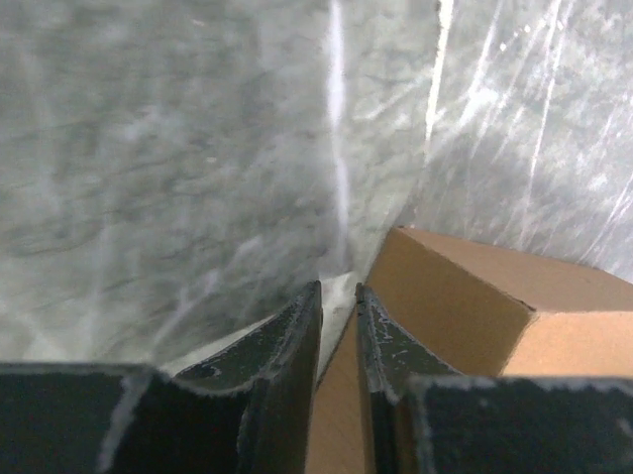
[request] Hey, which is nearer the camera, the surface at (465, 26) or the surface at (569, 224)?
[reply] the surface at (465, 26)
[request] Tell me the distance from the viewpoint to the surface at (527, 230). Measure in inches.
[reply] 8.8 inches
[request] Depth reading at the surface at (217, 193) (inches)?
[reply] 4.6 inches
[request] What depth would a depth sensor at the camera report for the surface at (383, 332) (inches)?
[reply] 3.8 inches
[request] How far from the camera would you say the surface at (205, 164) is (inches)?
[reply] 4.3 inches
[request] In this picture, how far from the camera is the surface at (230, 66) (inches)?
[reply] 4.0 inches
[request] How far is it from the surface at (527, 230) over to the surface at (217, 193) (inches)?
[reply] 6.9 inches
